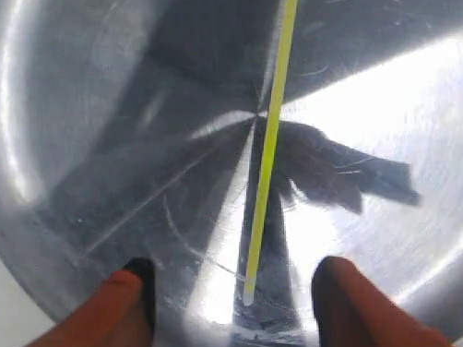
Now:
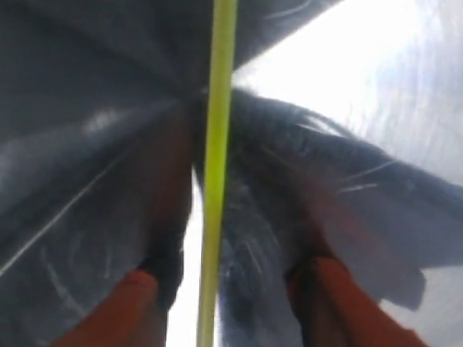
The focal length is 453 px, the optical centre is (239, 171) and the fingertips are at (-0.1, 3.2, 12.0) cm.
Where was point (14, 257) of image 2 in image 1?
[148, 200]
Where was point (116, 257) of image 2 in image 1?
[206, 205]
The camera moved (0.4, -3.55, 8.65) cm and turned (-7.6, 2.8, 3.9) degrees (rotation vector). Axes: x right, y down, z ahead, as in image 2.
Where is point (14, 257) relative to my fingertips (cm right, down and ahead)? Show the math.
Match in image 1: (148, 200)
Lens distortion: small
Corrected for the turn = (148, 200) rotated by (7.6, -2.8, -3.9) degrees = (125, 147)
Shift in x = 125 − 14 = 111 px
Pixels from centre = 125 − 239 = -114 px
Depth = (focal length × move right − pixels from centre × move ahead) ÷ shift = (453 × 0.4 − (-114) × 8.65) ÷ 111 = (181.2 − (-986.1)) ÷ 111 = 1167.3 ÷ 111 = 10.5 cm
Right of the camera = (x − centre x) × depth ÷ focal length = (14 − 239) × 10.5 ÷ 453 = -5.2 cm
Down from the camera = (y − centre y) × depth ÷ focal length = (257 − 171) × 10.5 ÷ 453 = 2.0 cm
Offset = (right, down, depth) − fingertips = (-5.2, 2.0, 10.5) − (-0.1, 3.2, 12.0) = (-5.1, -1.2, -1.5) cm
Between the fingers? no
